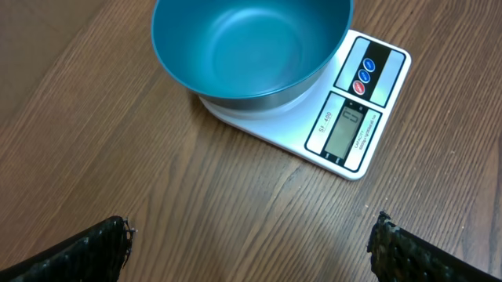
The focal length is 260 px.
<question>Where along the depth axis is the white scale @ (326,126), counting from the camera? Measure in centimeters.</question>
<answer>Approximately 24.9 centimeters.</answer>
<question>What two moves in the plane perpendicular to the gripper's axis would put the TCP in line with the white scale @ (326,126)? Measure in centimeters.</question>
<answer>Right by 7.3 centimeters and down by 2.4 centimeters.</answer>
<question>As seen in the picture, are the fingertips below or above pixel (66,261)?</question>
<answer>Above.</answer>
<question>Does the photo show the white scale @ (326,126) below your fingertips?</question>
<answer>No.</answer>
